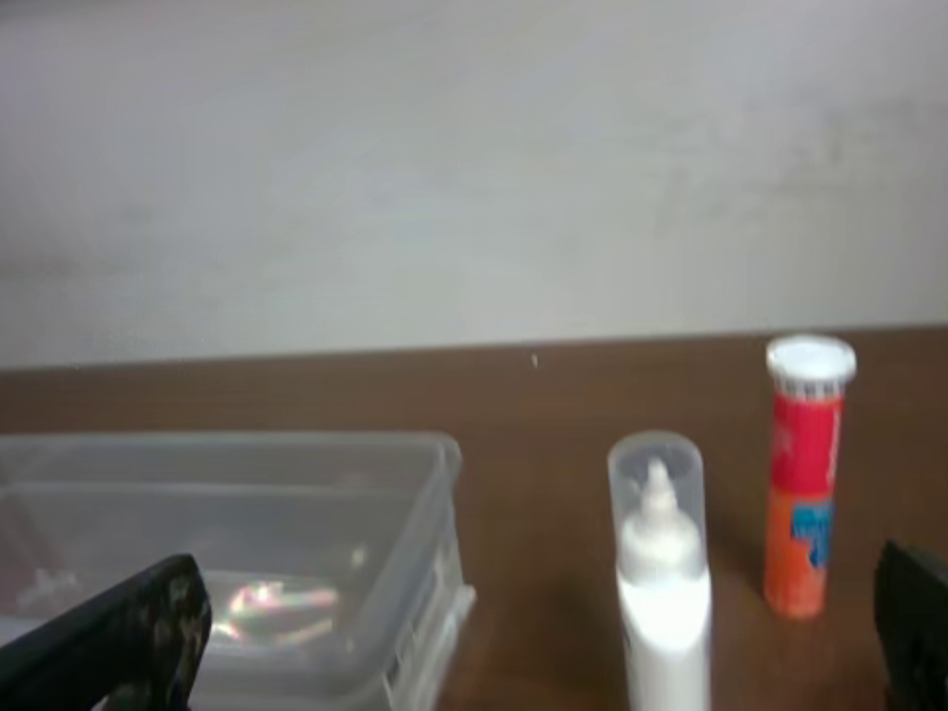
The bottle near (654,457) is located 125 mm from the end effector's fingertips.
